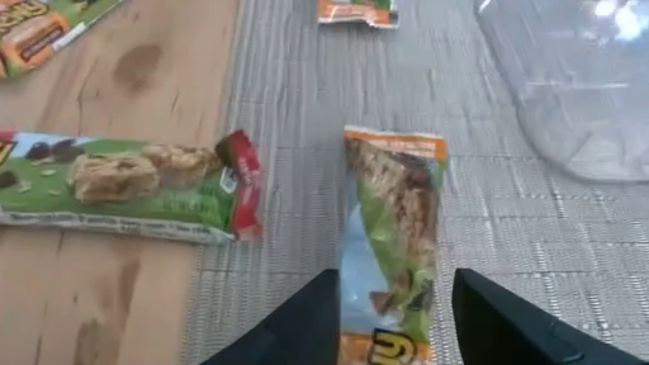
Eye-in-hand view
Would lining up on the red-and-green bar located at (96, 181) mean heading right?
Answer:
No.
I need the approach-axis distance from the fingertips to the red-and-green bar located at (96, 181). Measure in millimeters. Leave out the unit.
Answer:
32
